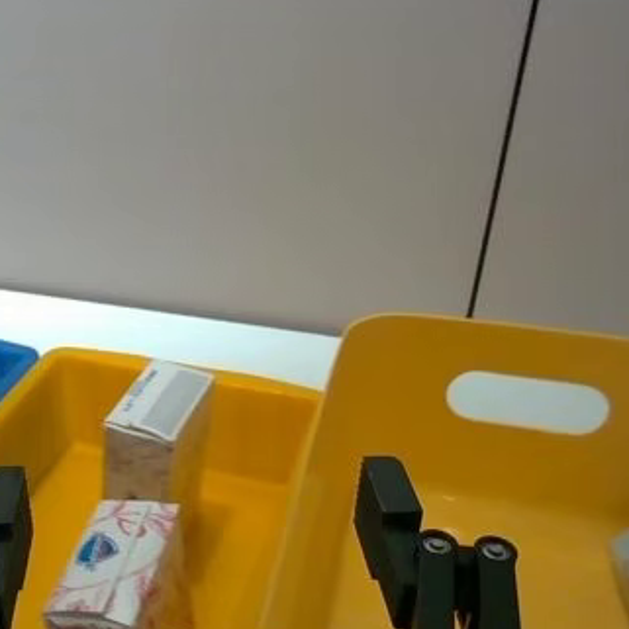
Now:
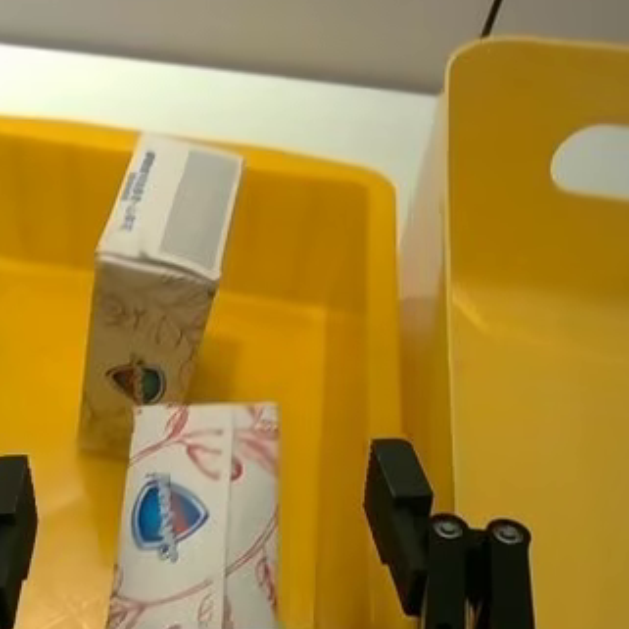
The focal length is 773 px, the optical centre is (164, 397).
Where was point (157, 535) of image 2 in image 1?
[90, 562]
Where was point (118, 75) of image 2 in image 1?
[189, 327]
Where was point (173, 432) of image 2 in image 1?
[115, 515]
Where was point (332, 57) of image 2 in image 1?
[347, 320]
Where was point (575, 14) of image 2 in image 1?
[526, 294]
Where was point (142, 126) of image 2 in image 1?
[198, 362]
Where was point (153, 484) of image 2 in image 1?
[96, 539]
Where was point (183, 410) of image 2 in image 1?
[124, 505]
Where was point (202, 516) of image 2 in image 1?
[116, 555]
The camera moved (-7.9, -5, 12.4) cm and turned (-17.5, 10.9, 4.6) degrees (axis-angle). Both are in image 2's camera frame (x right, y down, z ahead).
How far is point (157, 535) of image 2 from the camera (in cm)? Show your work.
In image 1: (90, 562)
Lens distortion: small
Corrected for the turn = (90, 562) rotated by (17.5, -10.9, -4.6) degrees = (-57, 336)
Parallax in x = -57 - 157 = -214 px
Pixels from centre = -57 - 164 = -221 px
Depth = (focal length * move right - pixels from centre * move ahead) / parallax = (773 * (-7.9) - (-221) * 12.4) / (-214) = (-6106.7 - (-2740.4)) / (-214) = -3366.3 / (-214) = 15.7 cm
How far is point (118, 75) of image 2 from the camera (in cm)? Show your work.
In image 1: (189, 327)
Lens distortion: small
Corrected for the turn = (189, 327) rotated by (17.5, -10.9, -4.6) degrees = (19, 75)
Parallax in x = 19 - 118 = -99 px
Pixels from centre = 19 - 164 = -145 px
Depth = (focal length * move right - pixels from centre * move ahead) / parallax = (773 * (-7.9) - (-145) * 12.4) / (-99) = (-6106.7 - (-1798)) / (-99) = -4308.7 / (-99) = 43.5 cm
